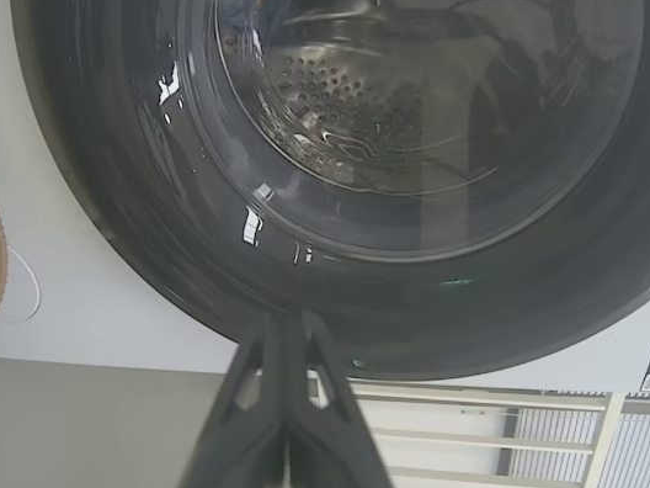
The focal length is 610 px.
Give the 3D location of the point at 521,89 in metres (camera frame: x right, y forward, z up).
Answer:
(0.125, 0.384, 0.098)

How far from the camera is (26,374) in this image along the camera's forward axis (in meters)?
0.707

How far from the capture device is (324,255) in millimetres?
444

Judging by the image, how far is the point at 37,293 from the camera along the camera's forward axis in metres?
0.526

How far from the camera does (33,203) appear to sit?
18.57 inches

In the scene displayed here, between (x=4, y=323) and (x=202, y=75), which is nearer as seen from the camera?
(x=202, y=75)

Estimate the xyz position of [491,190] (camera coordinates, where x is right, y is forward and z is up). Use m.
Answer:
(0.114, 0.416, 0.036)

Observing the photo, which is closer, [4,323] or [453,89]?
[453,89]

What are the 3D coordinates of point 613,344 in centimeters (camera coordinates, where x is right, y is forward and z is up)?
(22.9, 48.8, -8.0)

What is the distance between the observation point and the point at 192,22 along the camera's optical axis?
1.286 feet

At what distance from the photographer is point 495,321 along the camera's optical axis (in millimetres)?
433

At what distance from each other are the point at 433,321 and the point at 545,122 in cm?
15.6

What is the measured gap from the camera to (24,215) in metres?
0.479

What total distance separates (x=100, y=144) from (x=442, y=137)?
0.226 m

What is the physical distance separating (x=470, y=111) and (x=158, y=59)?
206 millimetres

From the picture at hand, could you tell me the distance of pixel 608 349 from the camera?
49.2 cm

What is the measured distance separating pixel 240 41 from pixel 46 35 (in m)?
0.122

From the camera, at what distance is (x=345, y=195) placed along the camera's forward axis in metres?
0.445

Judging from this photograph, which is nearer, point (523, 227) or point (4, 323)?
point (523, 227)

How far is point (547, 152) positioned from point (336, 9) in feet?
0.542

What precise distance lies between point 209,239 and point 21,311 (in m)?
0.240
